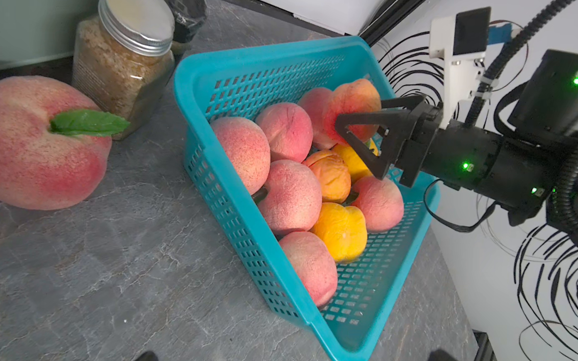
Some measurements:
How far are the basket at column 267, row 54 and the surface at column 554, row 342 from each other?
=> 75.4 centimetres
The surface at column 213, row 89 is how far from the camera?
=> 24.1 centimetres
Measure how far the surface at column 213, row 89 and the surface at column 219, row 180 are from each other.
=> 8.8 centimetres
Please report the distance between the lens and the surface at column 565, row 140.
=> 22.8 centimetres
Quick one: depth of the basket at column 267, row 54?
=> 27.0 centimetres
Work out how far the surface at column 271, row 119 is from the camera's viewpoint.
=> 32.2 centimetres
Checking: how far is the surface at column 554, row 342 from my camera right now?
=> 53.9 centimetres
